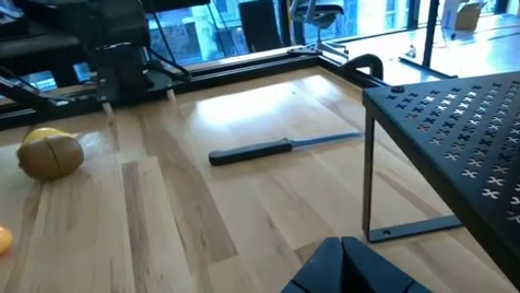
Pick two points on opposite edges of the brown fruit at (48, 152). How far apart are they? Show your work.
Physical size ≈ 5.1 cm
Opposite edges: (43, 137), (57, 178)
Size in pixels = √((57 - 43)² + (178 - 137)²) = 43 px
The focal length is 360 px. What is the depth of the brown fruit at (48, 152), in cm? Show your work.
Distance = focal length × physical size / size in pixels = 360 × 5.1 / 43 = 42.7 cm
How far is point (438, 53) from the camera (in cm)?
377.2
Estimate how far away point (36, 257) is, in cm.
32.4
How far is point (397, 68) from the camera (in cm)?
349.6
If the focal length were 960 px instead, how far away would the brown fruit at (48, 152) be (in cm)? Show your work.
Distance = focal length × physical size / size in pixels = 960 × 5.1 / 43 = 113.9 cm
